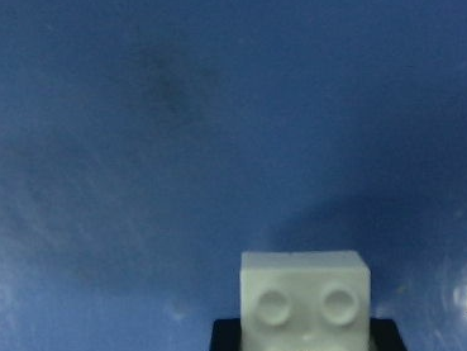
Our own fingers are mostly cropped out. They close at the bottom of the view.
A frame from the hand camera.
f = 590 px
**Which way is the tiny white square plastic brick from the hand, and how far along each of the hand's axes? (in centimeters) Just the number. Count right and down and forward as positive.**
(-0.2, -1.8, -1.1)

